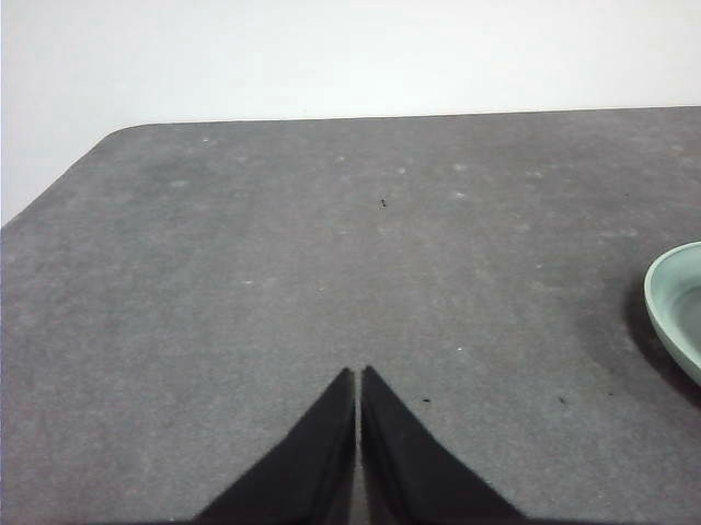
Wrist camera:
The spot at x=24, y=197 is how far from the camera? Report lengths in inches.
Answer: 28.5 inches
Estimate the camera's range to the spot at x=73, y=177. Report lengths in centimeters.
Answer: 52.9 centimeters
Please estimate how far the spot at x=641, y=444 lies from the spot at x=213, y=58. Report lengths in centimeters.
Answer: 62.2 centimeters
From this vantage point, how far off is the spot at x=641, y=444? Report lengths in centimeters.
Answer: 24.4 centimeters
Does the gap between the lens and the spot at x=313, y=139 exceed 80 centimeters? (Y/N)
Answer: N
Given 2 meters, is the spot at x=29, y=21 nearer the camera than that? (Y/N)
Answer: Y
